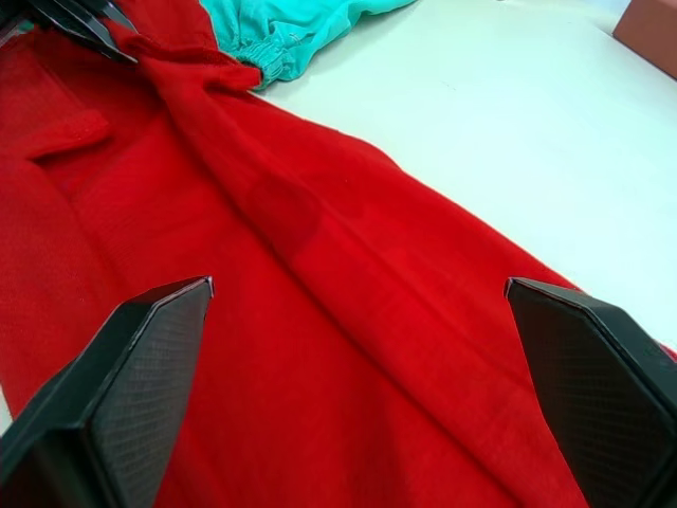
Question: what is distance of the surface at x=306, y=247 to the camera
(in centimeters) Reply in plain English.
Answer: The estimated depth of the surface at x=306, y=247 from the camera is 19.1 cm.

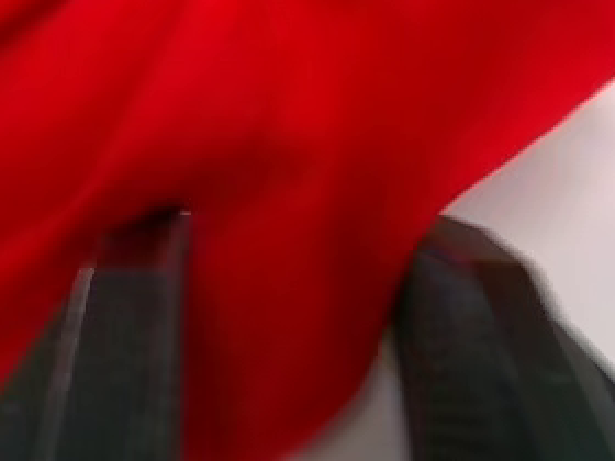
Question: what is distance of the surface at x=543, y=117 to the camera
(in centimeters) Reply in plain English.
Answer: The estimated depth of the surface at x=543, y=117 from the camera is 9.0 cm.

